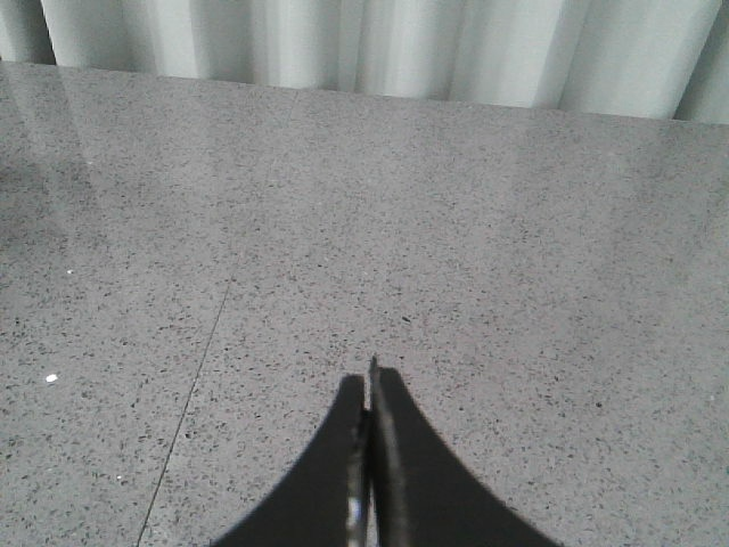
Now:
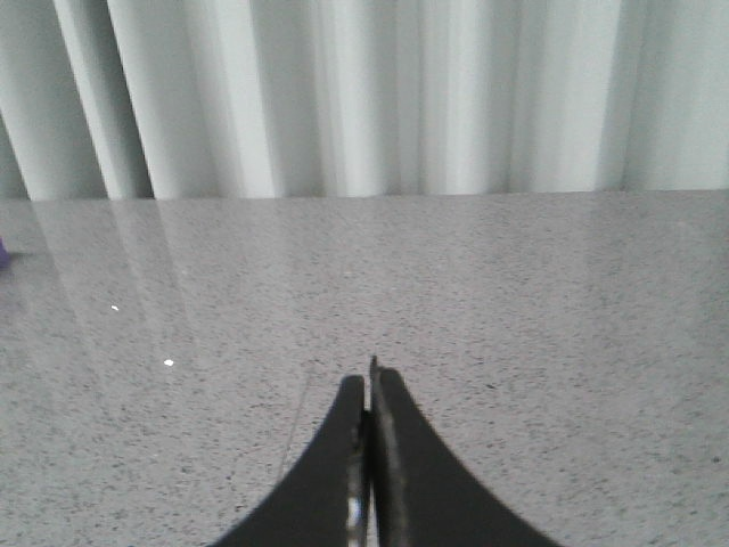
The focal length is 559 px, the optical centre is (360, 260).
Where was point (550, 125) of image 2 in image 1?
[500, 31]
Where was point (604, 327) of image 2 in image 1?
[520, 262]
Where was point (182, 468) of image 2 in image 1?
[83, 393]
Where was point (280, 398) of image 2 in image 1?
[192, 320]
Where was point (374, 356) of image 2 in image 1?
[293, 279]
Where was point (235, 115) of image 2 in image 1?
out of view
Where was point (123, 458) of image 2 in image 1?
[17, 379]
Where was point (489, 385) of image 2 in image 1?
[404, 318]
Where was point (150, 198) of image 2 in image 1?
[51, 65]
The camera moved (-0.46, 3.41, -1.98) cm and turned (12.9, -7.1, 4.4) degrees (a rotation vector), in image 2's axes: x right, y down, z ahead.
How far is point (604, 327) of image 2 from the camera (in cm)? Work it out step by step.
Same point in image 1: (520, 262)
Lens distortion: small
Without the rotation = (520, 262) rotated by (-12.9, 7.1, -4.4) degrees = (608, 377)
Parallax in y = 377 - 327 = 50 px
Pixels from centre = 377 - 260 = 117 px
Depth = (focal length * move down - pixels from centre * move ahead) / parallax = (559 * 3.41 - 117 * (-1.98)) / 50 = (1906.19 - (-231.66)) / 50 = 2137.85 / 50 = 42.8 cm
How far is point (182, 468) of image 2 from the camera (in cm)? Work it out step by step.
Same point in image 1: (83, 393)
Lens distortion: small
Without the rotation = (83, 393) rotated by (-12.9, 7.1, -4.4) degrees = (161, 544)
Parallax in y = 544 - 468 = 76 px
Pixels from centre = 544 - 260 = 284 px
Depth = (focal length * move down - pixels from centre * move ahead) / parallax = (559 * 3.41 - 284 * (-1.98)) / 76 = (1906.19 - (-562.32)) / 76 = 2468.51 / 76 = 32.5 cm
